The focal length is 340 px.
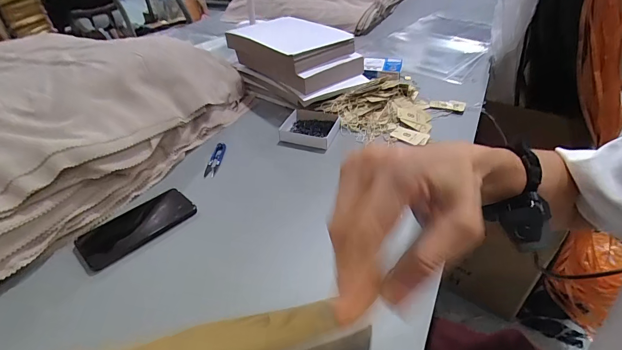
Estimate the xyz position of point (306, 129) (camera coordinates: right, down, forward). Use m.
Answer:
(-0.009, -0.099, 0.747)

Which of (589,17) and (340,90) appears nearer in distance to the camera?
(340,90)

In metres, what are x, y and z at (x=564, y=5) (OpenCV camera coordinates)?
(0.730, -0.486, 0.990)

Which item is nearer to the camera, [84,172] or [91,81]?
[84,172]

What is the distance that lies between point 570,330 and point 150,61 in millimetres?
1380

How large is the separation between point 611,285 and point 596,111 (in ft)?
1.932

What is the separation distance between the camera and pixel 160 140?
66.0 cm

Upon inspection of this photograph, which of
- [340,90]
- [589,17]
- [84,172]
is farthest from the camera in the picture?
[589,17]

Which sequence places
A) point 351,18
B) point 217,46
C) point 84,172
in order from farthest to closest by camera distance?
1. point 351,18
2. point 217,46
3. point 84,172

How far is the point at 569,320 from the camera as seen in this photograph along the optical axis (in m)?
1.091

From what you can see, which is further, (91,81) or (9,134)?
(91,81)

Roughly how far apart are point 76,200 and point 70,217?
0.027 metres

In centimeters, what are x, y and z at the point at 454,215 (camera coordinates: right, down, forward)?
(8.3, 2.3, 20.0)

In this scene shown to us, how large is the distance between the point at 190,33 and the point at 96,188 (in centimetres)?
97.8

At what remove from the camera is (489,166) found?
0.826ft

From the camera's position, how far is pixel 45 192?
19.19 inches

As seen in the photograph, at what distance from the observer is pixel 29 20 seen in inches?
77.93

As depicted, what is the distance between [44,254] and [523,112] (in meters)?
1.368

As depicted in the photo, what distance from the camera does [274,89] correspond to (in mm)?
836

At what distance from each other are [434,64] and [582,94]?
1.374 feet

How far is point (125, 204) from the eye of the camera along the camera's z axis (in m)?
0.574

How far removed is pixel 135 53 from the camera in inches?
28.04

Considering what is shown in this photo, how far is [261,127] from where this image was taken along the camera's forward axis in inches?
29.78
